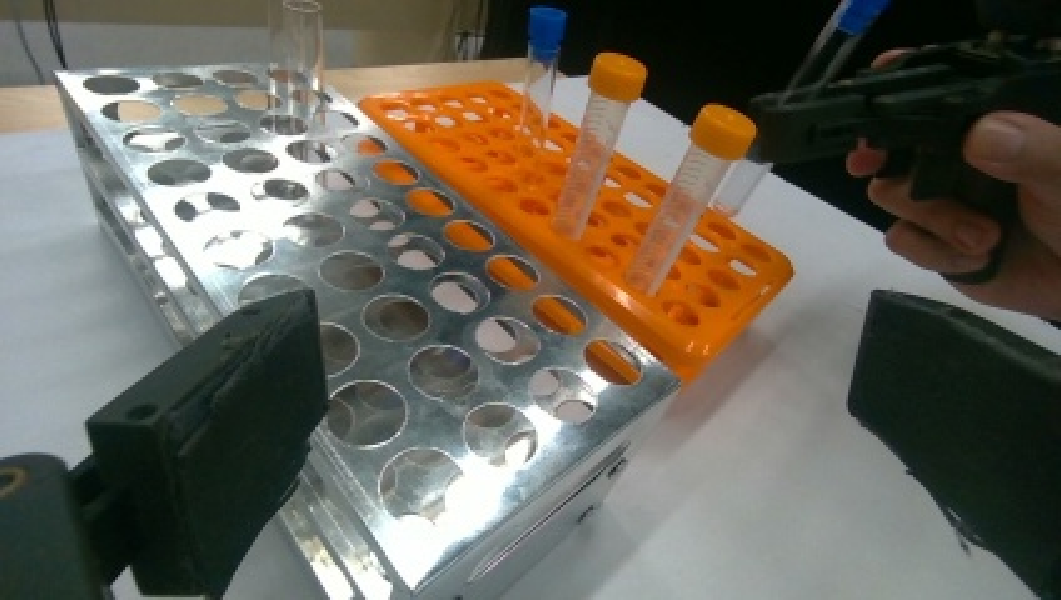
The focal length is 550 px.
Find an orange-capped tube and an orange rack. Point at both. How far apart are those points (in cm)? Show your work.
Orange-capped tube: at (616, 71), depth: about 20.2 cm
Orange rack: at (451, 121), depth: about 33.1 cm
Offset in the image plane: about 8.4 cm
Depth offset = 33.1 - 20.2 = 12.9 cm
Straight-line distance = sqrt(offset in the image plane^2 + depth offset^2) = sqrt(8.4^2 + 12.9^2) = 15.4 cm
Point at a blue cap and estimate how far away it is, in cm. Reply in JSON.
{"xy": [544, 46], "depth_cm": 24.5}
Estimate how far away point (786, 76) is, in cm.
103.7
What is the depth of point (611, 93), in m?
0.206
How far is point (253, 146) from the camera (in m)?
0.205
